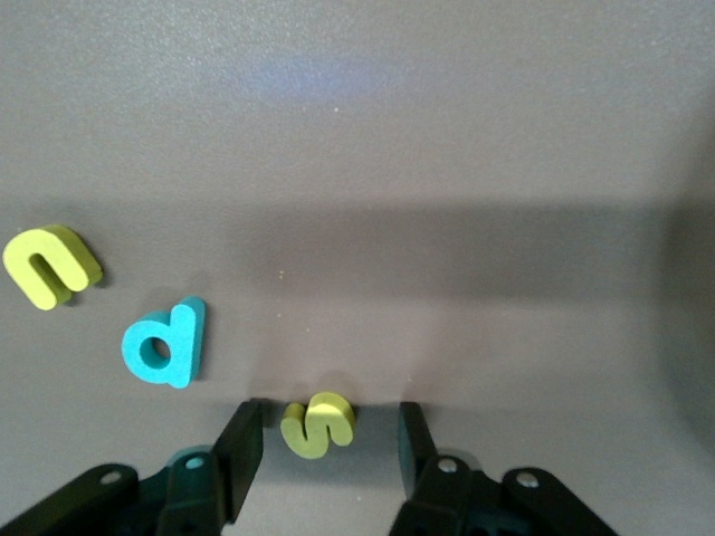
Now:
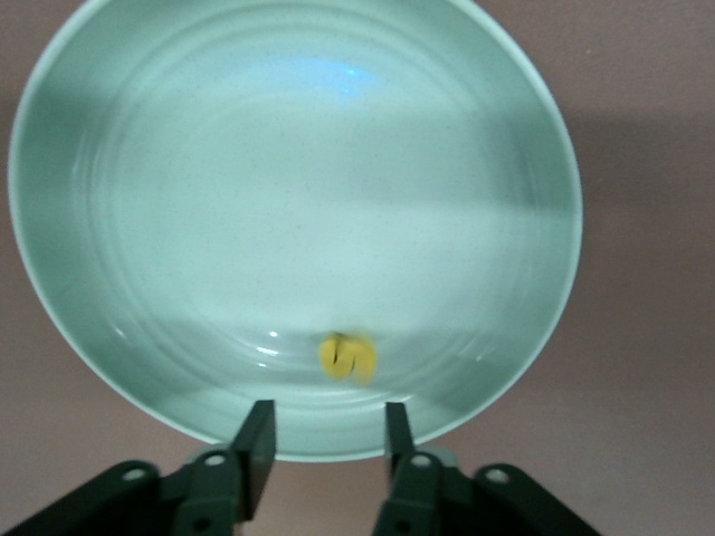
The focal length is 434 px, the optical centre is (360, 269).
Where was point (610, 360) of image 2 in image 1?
out of view
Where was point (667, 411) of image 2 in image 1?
out of view
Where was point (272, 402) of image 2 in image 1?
on the gripper
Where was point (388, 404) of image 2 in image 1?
on the gripper
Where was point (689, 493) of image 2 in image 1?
out of view
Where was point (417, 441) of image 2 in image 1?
on the gripper
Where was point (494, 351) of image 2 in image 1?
out of view
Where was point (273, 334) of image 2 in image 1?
out of view
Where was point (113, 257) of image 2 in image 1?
out of view
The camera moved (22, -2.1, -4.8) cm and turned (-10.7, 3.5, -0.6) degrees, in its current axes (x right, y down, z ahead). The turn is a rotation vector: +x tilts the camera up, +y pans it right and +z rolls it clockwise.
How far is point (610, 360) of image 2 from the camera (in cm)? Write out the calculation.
Match in image 1: out of view, so can't triangulate
Estimated depth ≈ 20.4 cm
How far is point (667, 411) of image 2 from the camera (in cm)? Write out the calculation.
Match in image 1: out of view, so can't triangulate
Estimated depth ≈ 21.8 cm
